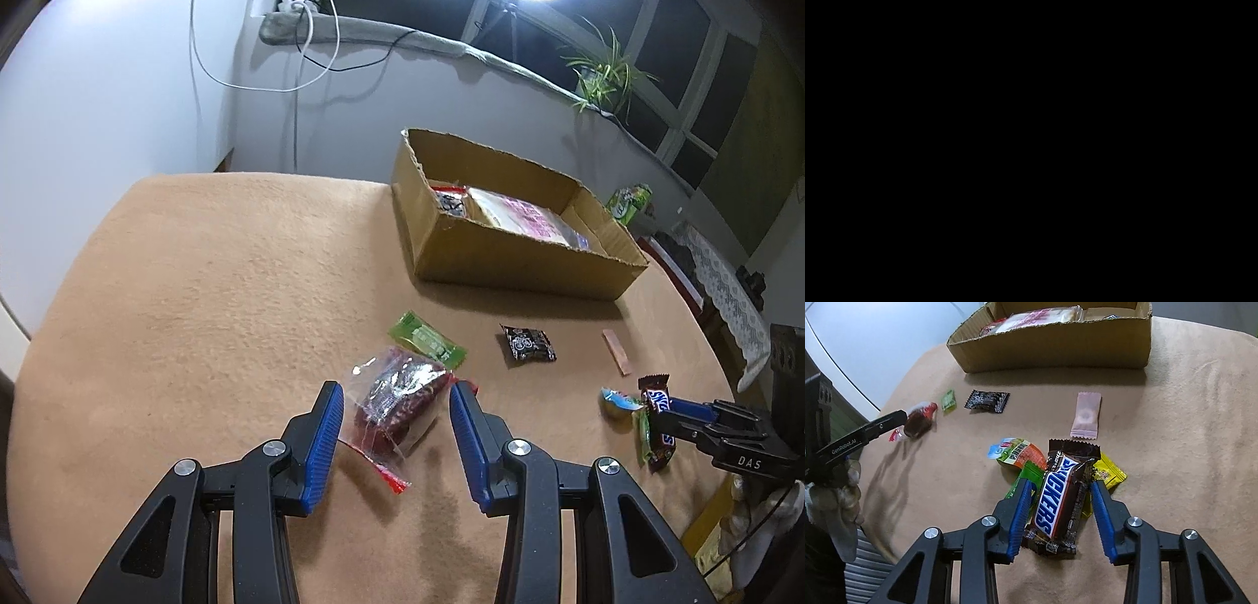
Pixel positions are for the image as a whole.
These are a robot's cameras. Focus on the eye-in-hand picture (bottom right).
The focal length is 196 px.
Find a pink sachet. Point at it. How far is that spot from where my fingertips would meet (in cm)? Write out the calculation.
Where the fingertips would meet: at (1060, 489), depth ≈ 12.9 cm
Pink sachet: at (1086, 419), depth ≈ 16.7 cm
Ahead = object depth − fingertip depth = 16.7 − 12.9 = 3.8 cm
Right of the fingertips ≈ 2.3 cm
Down from the fingertips ≈ -5.0 cm
Total distance = √(ahead² + right² + down²) = √(3.8² + 2.3² + (-5.0)²) = 6.7 cm
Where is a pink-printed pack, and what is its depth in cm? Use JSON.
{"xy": [1036, 319], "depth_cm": 22.1}
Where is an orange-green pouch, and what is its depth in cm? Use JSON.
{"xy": [1017, 453], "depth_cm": 14.4}
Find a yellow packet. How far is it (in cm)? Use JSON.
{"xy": [1109, 472], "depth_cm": 13.2}
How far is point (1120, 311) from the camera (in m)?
0.253
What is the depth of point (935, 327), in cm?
44.1
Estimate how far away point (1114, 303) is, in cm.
25.5
